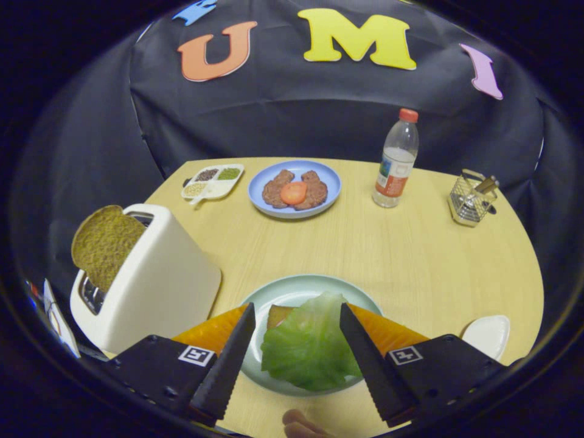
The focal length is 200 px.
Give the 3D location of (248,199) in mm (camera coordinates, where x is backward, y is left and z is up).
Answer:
(-442, 100, 52)

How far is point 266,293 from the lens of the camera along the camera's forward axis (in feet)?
0.813

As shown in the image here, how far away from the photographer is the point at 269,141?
66.0 cm

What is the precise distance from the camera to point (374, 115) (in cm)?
51.4

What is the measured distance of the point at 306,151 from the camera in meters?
0.672

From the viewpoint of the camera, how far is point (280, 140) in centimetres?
65.2

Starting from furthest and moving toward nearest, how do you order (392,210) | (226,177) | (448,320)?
(226,177) > (392,210) > (448,320)

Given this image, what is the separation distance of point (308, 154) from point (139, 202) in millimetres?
756

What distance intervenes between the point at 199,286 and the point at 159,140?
803 mm

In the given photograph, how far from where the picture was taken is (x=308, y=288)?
255mm

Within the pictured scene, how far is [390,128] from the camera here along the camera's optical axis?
1.737 ft

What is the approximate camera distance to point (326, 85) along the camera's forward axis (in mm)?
475

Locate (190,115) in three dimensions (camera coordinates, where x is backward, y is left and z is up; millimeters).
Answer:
(-574, 398, 456)

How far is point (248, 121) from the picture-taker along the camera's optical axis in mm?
605

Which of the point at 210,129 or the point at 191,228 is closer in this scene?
the point at 191,228

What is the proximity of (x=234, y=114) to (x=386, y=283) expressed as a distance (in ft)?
2.374

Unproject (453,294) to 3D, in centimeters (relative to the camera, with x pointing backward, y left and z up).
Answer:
(-21.4, -26.4, -14.1)

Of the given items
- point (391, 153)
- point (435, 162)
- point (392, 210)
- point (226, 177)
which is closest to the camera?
point (391, 153)

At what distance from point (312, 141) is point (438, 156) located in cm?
48.3

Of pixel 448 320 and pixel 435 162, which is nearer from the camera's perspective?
pixel 448 320

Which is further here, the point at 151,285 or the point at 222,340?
the point at 151,285

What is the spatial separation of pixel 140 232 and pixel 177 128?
69.4 cm

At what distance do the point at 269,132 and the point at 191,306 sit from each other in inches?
25.48
